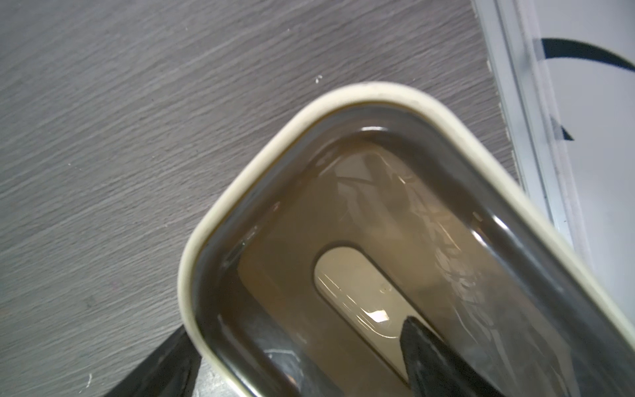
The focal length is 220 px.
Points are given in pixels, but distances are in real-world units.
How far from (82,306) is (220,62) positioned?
191 mm

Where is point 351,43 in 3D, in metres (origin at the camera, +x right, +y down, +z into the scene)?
(0.027, -0.087, 0.133)

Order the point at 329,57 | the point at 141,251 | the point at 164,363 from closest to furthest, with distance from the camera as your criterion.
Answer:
the point at 164,363
the point at 329,57
the point at 141,251

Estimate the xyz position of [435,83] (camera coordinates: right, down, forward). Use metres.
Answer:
(0.077, -0.065, 0.133)

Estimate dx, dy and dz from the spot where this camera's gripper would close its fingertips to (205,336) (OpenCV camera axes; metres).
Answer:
(-0.072, 0.040, 0.064)

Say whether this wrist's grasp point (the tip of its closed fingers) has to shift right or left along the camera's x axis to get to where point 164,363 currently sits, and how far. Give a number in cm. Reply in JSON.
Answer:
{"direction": "left", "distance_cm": 4.4}

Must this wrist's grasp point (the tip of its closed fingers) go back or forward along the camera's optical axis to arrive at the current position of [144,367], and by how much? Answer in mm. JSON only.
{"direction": "back", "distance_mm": 28}

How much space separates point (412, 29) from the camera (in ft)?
0.427

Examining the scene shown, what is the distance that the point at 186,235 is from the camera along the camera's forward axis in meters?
0.152

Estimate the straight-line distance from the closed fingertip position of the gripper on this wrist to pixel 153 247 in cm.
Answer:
12.3

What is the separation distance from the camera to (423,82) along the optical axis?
0.133 meters

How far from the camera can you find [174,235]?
152 millimetres

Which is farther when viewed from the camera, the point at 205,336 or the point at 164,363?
the point at 205,336

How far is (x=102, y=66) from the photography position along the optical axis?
0.143 metres

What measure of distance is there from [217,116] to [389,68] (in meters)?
0.109

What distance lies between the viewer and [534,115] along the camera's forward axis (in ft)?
0.444

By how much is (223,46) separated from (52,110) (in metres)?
0.123

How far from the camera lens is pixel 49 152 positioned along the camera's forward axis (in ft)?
0.497

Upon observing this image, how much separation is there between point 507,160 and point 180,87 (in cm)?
20.9

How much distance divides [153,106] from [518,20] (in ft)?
0.743

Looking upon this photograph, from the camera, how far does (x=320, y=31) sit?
0.133 metres

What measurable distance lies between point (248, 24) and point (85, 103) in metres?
0.118

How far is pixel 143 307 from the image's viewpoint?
6.30 inches

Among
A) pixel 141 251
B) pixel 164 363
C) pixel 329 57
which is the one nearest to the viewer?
pixel 164 363

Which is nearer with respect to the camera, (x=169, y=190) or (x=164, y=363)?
(x=164, y=363)

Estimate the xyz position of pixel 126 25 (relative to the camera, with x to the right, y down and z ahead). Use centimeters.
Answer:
(-11.3, -10.3, 14.0)

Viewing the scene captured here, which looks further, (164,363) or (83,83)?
(83,83)
